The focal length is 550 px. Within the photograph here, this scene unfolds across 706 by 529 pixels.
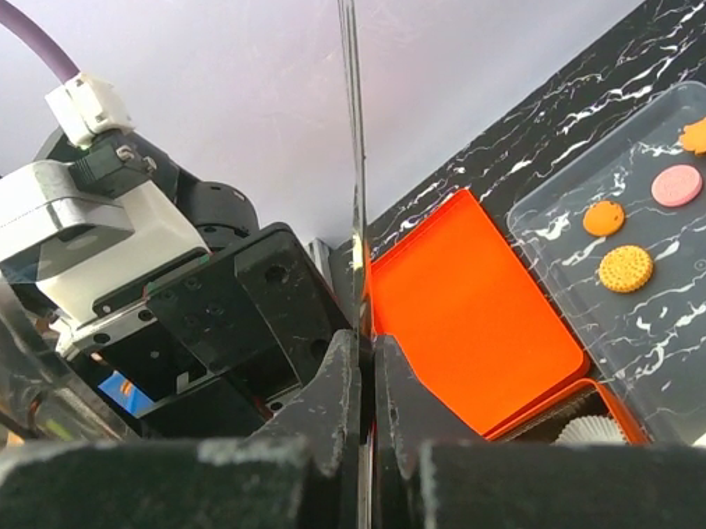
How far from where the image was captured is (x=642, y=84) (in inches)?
24.48

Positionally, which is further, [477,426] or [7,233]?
[477,426]

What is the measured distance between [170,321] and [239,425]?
0.060 meters

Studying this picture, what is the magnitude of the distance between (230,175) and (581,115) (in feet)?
1.666

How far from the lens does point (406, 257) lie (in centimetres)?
75.4

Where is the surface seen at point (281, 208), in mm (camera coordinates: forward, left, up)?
(904, 117, 91)

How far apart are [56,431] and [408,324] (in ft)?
1.713

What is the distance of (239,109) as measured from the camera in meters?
0.783

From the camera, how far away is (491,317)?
1.966ft

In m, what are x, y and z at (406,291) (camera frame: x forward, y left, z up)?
(0.720, -0.071, -0.035)

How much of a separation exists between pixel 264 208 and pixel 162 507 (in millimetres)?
885

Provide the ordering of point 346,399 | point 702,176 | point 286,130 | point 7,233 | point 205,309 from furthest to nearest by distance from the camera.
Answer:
point 286,130, point 702,176, point 205,309, point 7,233, point 346,399

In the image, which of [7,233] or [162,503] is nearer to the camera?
[162,503]

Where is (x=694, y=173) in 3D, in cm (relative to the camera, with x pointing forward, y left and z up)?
(51.0, -32.9, 8.7)

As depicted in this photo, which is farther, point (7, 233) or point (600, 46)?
point (600, 46)

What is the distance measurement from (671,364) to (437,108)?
1.679ft

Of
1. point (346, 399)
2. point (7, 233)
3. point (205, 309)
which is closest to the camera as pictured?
point (346, 399)

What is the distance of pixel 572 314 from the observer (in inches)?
21.02

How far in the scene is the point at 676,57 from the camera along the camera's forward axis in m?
0.608

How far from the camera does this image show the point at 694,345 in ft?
1.447

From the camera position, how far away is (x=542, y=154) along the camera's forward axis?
2.227 ft

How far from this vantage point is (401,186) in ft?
2.823

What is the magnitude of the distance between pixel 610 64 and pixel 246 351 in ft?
2.141
